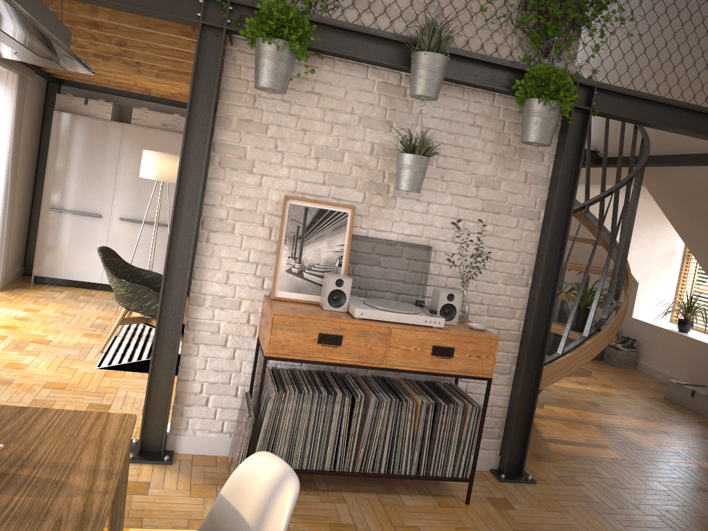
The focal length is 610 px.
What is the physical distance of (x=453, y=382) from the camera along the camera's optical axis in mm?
3828

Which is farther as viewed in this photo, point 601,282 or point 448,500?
point 601,282

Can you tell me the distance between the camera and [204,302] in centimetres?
343

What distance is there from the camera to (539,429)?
4.92 m

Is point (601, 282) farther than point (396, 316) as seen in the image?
Yes

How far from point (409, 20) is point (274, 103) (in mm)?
921

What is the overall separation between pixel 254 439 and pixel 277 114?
174 cm

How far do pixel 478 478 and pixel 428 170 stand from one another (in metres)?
1.92

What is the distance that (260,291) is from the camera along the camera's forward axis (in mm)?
3492

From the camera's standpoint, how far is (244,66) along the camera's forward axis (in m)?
3.34

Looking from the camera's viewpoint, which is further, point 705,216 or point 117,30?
point 705,216

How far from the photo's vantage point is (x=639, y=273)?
8.11 m

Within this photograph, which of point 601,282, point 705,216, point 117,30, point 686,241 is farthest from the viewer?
point 686,241

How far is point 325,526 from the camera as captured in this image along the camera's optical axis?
296 centimetres

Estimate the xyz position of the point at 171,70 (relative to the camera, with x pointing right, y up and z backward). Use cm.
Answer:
(-158, 146, -530)

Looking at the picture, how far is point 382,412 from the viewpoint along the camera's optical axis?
129 inches

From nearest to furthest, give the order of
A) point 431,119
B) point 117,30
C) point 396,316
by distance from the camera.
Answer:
point 396,316 → point 431,119 → point 117,30

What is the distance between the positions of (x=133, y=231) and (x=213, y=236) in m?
4.27

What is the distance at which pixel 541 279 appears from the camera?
378 centimetres

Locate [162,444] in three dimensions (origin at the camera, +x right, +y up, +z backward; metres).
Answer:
(-1.05, -1.13, -3.36)

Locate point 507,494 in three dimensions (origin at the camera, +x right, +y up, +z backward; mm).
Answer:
(908, -1514, -3633)

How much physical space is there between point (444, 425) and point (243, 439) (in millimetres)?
1090

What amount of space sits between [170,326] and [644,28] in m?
4.10
